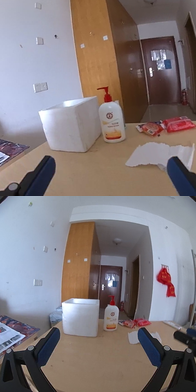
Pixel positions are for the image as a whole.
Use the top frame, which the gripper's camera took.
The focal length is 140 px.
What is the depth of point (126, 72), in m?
2.029
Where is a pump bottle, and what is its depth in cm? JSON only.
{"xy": [112, 122], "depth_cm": 46.5}
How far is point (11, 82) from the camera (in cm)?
94.6
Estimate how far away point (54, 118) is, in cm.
43.9
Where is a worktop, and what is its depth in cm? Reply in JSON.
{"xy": [110, 190], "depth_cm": 26.8}
